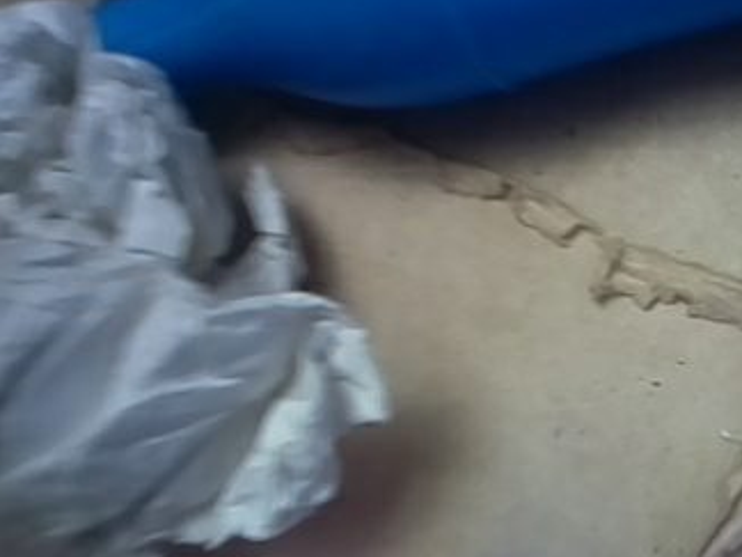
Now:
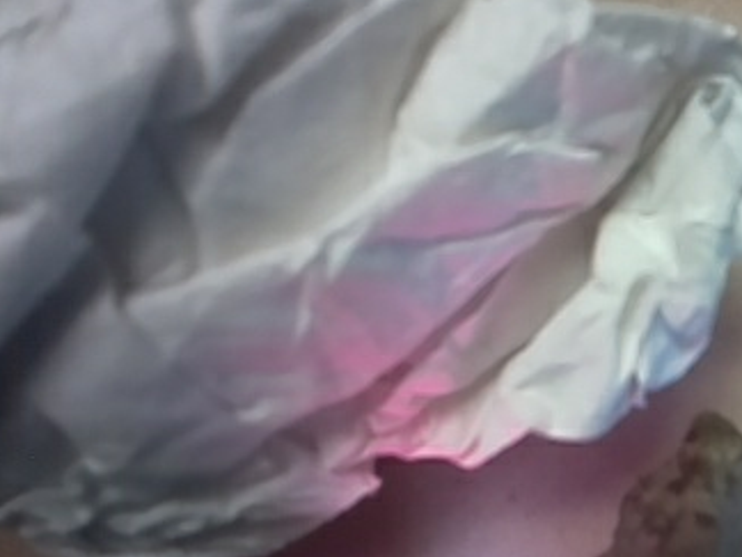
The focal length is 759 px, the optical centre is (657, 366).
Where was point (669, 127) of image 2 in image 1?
[301, 352]
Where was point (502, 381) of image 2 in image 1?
[217, 514]
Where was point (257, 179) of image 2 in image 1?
[27, 419]
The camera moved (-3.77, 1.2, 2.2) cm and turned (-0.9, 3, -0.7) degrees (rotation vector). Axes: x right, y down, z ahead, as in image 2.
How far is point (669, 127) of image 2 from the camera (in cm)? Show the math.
Match in image 1: (301, 352)
Lens distortion: small
With the camera's turn undone = (301, 352) rotated by (0.9, -3, 0.7) degrees = (251, 335)
Disparity in x = 251 − 669 = -418 px
Pixels from centre = 251 − 657 = -406 px
Depth = (focal length × move right − pixels from centre × move ahead) ÷ disparity = (759 × (-3.77) − (-406) × 2.2) ÷ (-418) = (-2861.43 − (-893.2)) ÷ (-418) = -1968.23 ÷ (-418) = 4.7 cm
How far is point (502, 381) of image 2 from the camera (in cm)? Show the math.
Match in image 1: (217, 514)
Lens distortion: too large to triangulate
Depth by eye ≈ 4.9 cm
